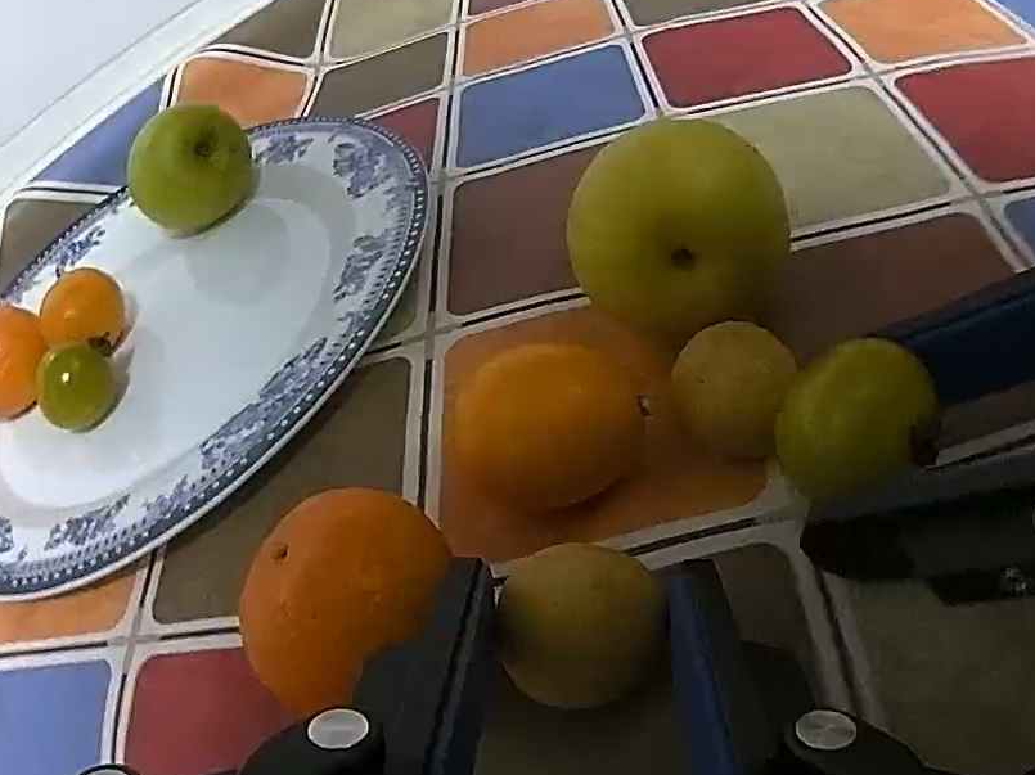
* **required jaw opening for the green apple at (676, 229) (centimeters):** 4.5
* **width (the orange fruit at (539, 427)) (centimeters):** 3.7
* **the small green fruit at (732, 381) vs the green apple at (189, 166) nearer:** small green fruit
